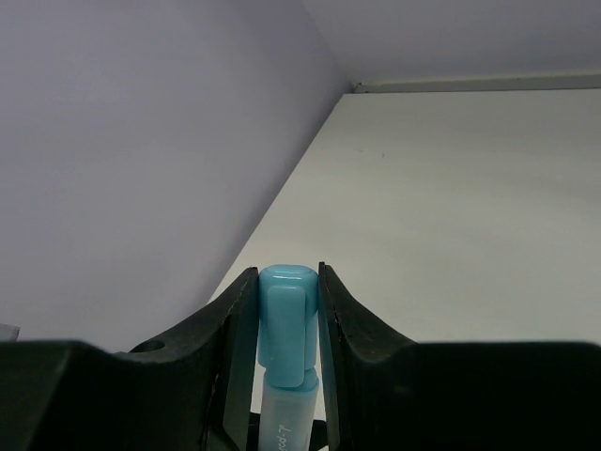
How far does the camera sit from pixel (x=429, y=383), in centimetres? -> The camera is 3.2 cm from pixel (x=429, y=383).
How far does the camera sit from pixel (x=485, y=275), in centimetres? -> The camera is 40.9 cm from pixel (x=485, y=275).
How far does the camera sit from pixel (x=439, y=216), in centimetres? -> The camera is 48.3 cm from pixel (x=439, y=216).
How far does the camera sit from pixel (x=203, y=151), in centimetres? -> The camera is 61.8 cm from pixel (x=203, y=151).
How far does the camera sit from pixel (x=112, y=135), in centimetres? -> The camera is 52.5 cm from pixel (x=112, y=135).
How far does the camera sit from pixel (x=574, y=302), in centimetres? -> The camera is 34.8 cm from pixel (x=574, y=302).
